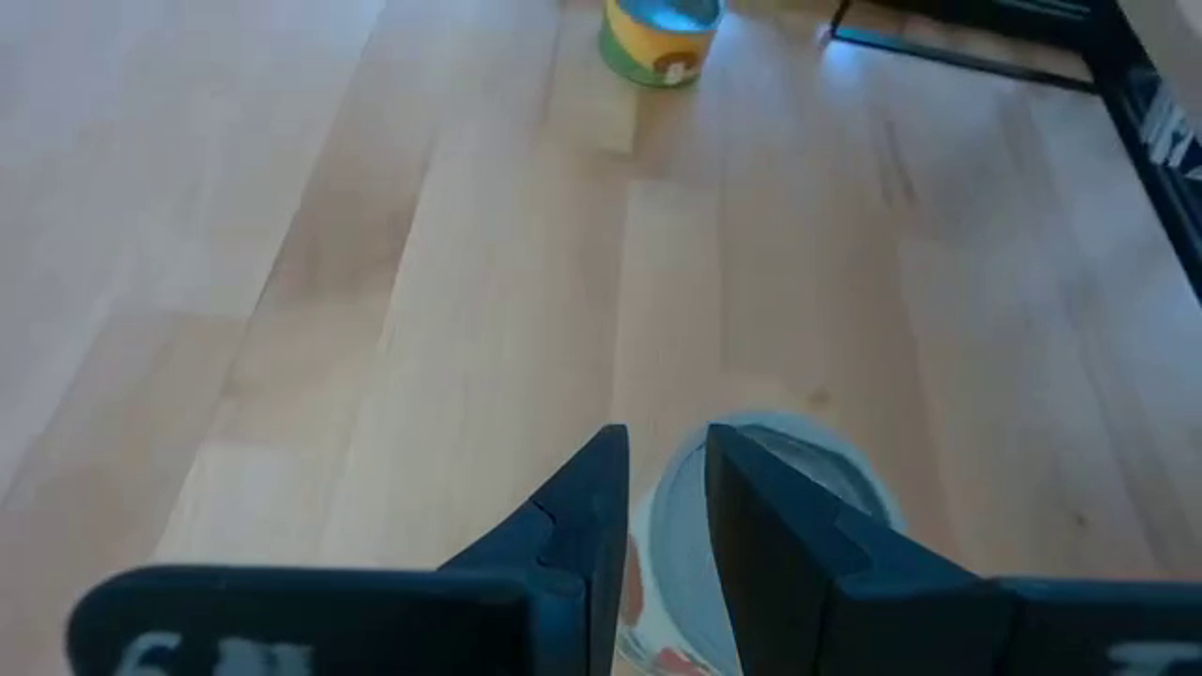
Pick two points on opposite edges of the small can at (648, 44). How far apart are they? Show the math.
Physical size ≈ 5.9 cm
Opposite edges: (600, 44), (708, 44)
Size in the image = 708 - 600 = 108 px
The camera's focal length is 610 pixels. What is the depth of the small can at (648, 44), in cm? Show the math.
Depth = focal length * physical size / size in the image = 610 * 5.9 / 108 = 33.3 cm
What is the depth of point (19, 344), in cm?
21.1
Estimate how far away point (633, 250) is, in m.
0.281
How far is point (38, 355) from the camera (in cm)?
21.1
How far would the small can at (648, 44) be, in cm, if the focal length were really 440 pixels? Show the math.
Depth = focal length * physical size / size in the image = 440 * 5.9 / 108 = 24.0 cm
